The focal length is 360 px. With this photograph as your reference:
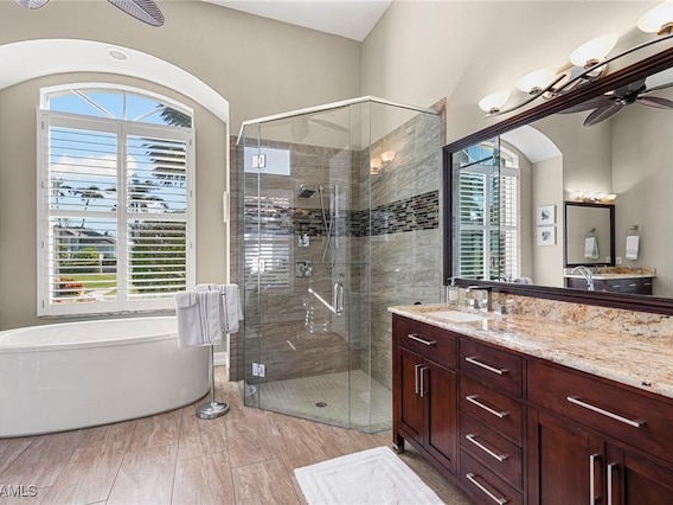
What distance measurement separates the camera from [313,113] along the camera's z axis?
3.28 metres

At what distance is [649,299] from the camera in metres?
1.50

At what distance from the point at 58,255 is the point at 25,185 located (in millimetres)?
705

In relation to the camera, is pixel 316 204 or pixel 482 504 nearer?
pixel 482 504

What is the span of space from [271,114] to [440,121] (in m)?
1.84

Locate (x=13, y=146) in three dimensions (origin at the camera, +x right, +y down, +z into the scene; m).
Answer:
(-3.01, -0.99, 3.32)

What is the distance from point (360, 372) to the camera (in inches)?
125

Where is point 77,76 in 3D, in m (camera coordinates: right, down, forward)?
(-2.61, -1.77, 3.60)

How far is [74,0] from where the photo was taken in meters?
3.07

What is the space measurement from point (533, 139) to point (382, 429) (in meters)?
2.18

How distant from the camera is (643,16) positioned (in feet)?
4.84

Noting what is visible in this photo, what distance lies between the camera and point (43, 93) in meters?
3.50

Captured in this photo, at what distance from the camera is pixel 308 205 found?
3.44 m

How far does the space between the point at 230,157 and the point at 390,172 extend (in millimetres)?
1600

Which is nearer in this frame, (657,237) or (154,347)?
(657,237)

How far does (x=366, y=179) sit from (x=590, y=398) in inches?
96.7

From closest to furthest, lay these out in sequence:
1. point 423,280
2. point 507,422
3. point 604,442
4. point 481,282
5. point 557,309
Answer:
point 604,442, point 507,422, point 557,309, point 481,282, point 423,280

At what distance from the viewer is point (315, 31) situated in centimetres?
395

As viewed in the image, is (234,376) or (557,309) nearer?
(557,309)

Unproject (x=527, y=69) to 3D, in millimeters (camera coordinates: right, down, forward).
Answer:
(1108, -1061, 2086)

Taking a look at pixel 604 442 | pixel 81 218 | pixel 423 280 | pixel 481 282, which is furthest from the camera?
pixel 81 218

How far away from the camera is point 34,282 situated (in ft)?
11.2

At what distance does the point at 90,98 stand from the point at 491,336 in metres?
4.37
